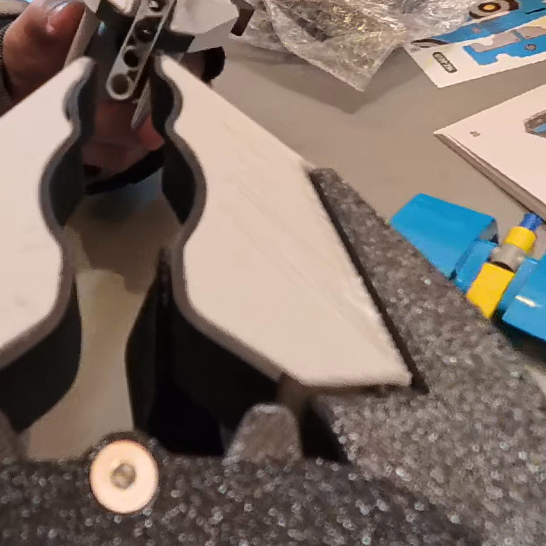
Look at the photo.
what is distance of pixel <54, 129> to the camera
Measure in mm.
Answer: 95
Estimate the distance from the camera to pixel <16, 24>. Measure in mm.
Answer: 235
Is pixel <294, 251> more remote from the camera than pixel <61, 53>? (yes/no)
Answer: no
How far is pixel <54, 129> away from pixel <61, 53>, in mm?
Answer: 164
